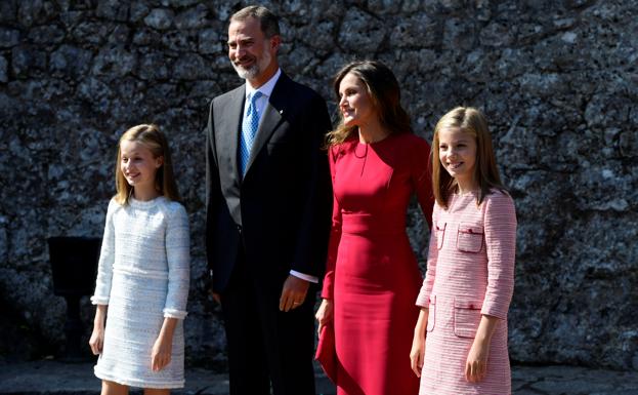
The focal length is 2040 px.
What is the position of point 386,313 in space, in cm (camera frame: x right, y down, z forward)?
(23, 40, 700)

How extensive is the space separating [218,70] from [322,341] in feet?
16.3

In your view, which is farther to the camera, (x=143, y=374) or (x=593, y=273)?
(x=593, y=273)

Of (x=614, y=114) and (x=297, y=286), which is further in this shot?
(x=614, y=114)

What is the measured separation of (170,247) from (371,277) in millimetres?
1150

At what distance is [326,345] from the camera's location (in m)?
7.27

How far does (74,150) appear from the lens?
40.7 ft

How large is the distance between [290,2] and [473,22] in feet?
3.84

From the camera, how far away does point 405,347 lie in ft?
23.0

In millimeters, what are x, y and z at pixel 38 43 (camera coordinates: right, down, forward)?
(-1721, -942, 12523)

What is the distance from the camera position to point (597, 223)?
36.1 feet

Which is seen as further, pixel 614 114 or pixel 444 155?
pixel 614 114

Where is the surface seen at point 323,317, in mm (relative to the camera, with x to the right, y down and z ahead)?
(15, 429, 7312)

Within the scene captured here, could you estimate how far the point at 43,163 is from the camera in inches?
491

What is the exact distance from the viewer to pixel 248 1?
12.1m

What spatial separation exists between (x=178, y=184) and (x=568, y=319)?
2.56 meters

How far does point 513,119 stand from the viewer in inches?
442

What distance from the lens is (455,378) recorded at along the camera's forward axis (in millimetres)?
6422

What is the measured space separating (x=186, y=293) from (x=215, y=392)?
2.60 meters

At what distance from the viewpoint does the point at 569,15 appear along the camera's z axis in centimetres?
1109

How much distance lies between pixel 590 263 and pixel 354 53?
6.16 ft
